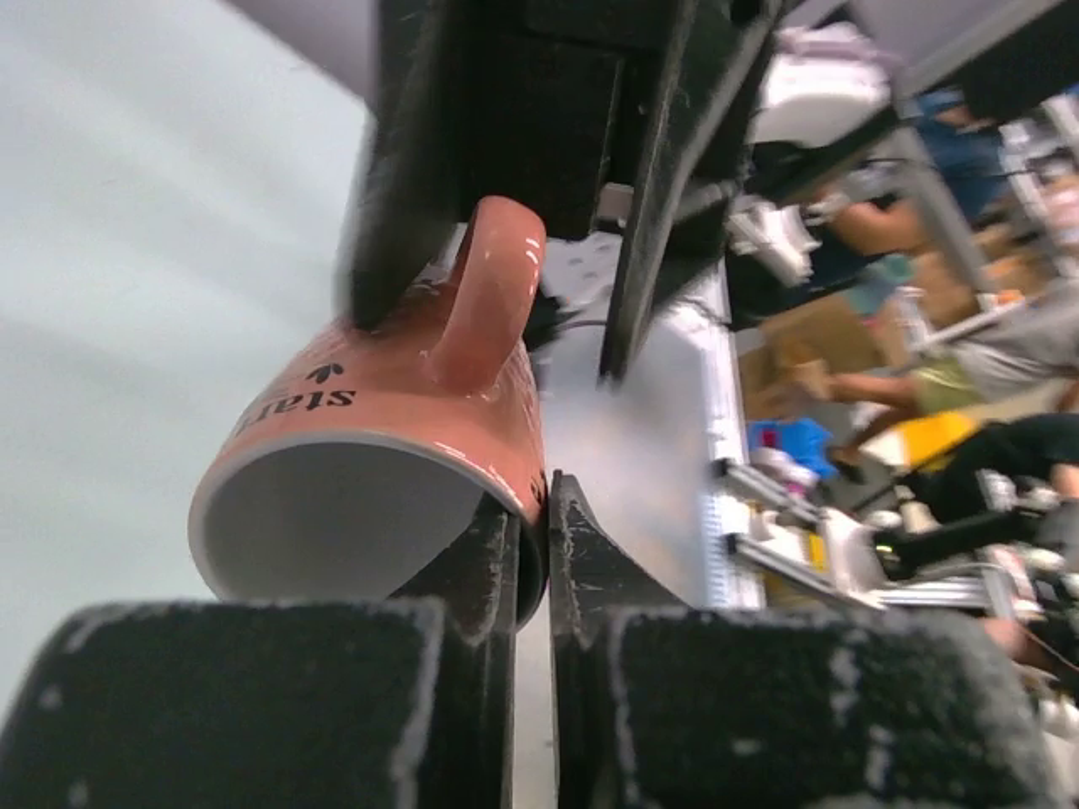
Starting a slow upward pan at the bottom of the picture, which would a viewer see before the other: the handle or the tan mug?
the tan mug
If the gripper ignored the item closer to the image's top edge, which of the handle or the tan mug would it pick?
the tan mug
